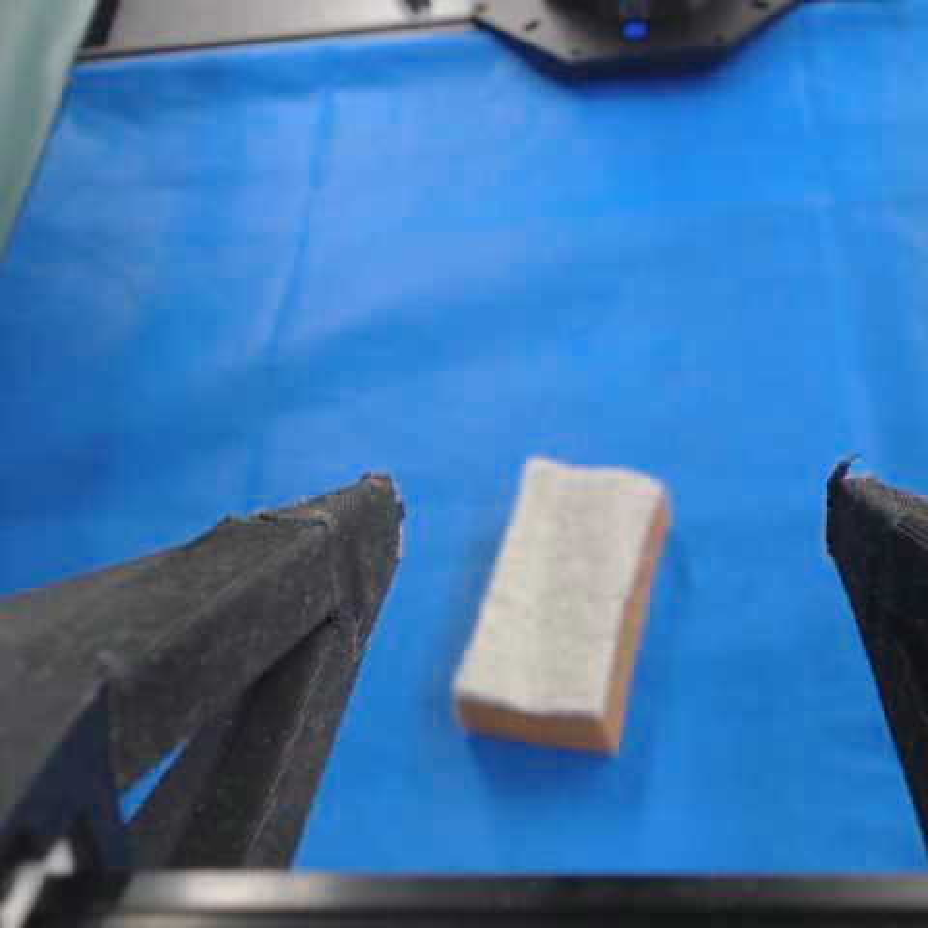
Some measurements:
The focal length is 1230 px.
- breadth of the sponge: 2.4in.
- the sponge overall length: 4.3in.
